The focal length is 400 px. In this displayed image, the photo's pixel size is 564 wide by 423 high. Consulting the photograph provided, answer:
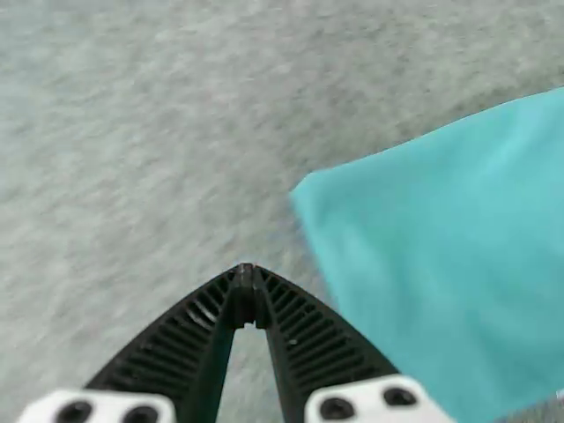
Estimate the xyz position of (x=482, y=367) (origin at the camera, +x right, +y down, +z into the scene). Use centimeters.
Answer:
(10.8, 8.3, 20.7)

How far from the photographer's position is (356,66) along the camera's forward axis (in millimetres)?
226

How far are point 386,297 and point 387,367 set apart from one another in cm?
13.0

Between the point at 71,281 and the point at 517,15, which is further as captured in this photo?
the point at 517,15

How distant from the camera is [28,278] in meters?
0.206

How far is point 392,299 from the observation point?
0.209 metres

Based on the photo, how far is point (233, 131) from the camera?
0.717 feet

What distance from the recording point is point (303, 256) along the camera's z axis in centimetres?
21.2

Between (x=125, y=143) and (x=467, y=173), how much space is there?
0.186 meters

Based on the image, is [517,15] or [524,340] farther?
[517,15]

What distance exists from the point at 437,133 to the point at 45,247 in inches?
8.51

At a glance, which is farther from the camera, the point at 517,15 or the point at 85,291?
the point at 517,15

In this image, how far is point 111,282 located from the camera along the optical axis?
0.206 meters

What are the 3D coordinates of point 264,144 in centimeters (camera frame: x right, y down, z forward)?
(-0.4, -3.4, 21.8)

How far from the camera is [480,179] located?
0.717 feet

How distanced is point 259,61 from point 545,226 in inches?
7.07

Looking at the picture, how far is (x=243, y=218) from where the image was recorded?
21.3 cm

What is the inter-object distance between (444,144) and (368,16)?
0.280 feet

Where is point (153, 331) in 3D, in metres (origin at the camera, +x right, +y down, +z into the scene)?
(-0.028, 0.030, 0.096)

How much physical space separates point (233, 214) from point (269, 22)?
0.111 meters

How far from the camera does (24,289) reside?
0.205m
